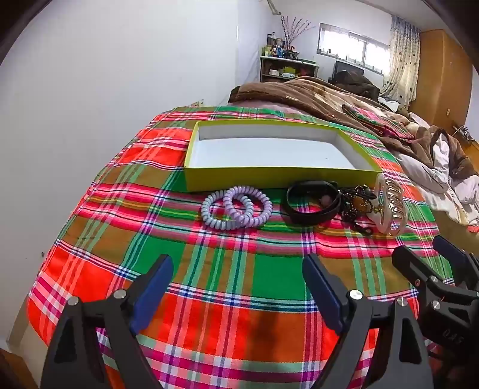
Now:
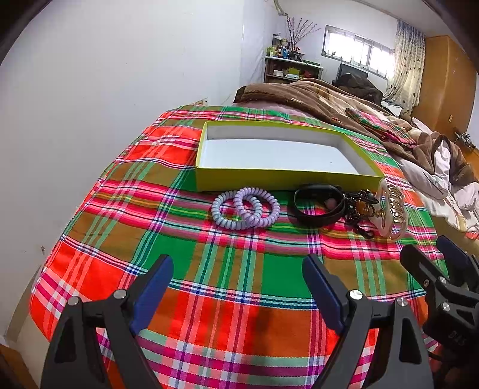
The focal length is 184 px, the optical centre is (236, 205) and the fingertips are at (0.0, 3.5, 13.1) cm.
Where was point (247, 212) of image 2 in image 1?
[237, 212]
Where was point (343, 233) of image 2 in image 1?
[340, 231]
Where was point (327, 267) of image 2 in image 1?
[326, 267]
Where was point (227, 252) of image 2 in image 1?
[216, 253]
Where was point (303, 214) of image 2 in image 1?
[296, 212]
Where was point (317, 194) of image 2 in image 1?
[311, 190]
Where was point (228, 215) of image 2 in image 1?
[218, 215]
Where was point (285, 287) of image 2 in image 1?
[277, 288]
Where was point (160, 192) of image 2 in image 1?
[150, 194]
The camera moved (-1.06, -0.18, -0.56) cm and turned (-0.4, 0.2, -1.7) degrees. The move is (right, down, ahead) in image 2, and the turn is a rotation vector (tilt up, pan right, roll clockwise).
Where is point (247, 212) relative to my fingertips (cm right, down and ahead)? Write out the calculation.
Same point in image 1: (237, 212)
Lens distortion: small
Without the rotation = (237, 212) rotated by (0.4, -0.2, 1.7) degrees = (236, 211)
Parallax in x = 236 - 247 = -11 px
Pixels from centre = 236 - 236 = 0 px
Depth = (focal length * move right - pixels from centre * move ahead) / parallax = (184 * (-1.06) - 0 * (-0.56)) / (-11) = (-195.04 - 0) / (-11) = -195.04 / (-11) = 17.7 cm
Right of the camera = (x - centre x) * depth / focal length = (247 - 236) * 17.7 / 184 = 1.1 cm
Down from the camera = (y - centre y) * depth / focal length = (212 - 205) * 17.7 / 184 = 0.7 cm
Offset = (right, down, depth) - fingertips = (1.1, 0.7, 17.7) - (0.0, 3.5, 13.1) = (1.1, -2.8, 4.6) cm
Between the fingers? no
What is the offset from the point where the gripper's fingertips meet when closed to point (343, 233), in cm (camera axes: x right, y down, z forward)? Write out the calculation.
Same point in image 1: (340, 231)
Lens distortion: too large to triangulate
Depth ≈ 18.3 cm
Right of the camera ≈ 12.2 cm
Down from the camera ≈ 3.2 cm
Offset = (right, down, depth) - fingertips = (12.2, 3.2, 18.3) - (0.0, 3.5, 13.1) = (12.2, -0.3, 5.2) cm
Between the fingers? no
